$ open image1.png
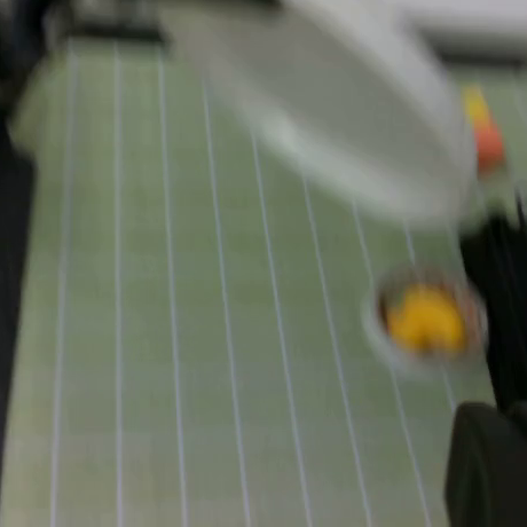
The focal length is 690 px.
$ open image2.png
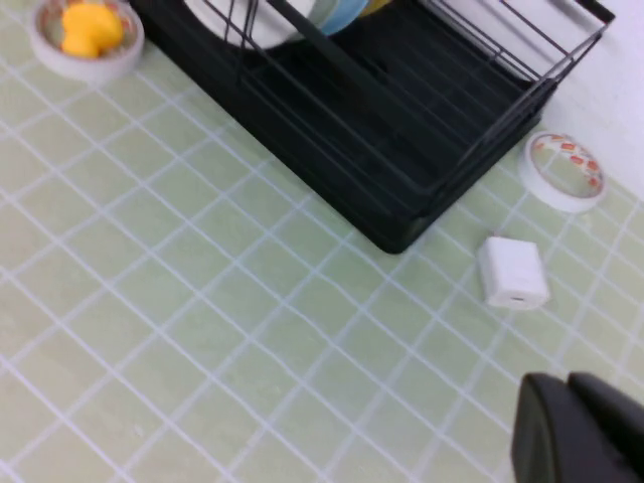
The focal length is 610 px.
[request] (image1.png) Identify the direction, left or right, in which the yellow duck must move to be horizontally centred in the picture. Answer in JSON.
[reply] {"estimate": "left"}
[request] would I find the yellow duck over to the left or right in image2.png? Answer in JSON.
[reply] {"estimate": "left"}
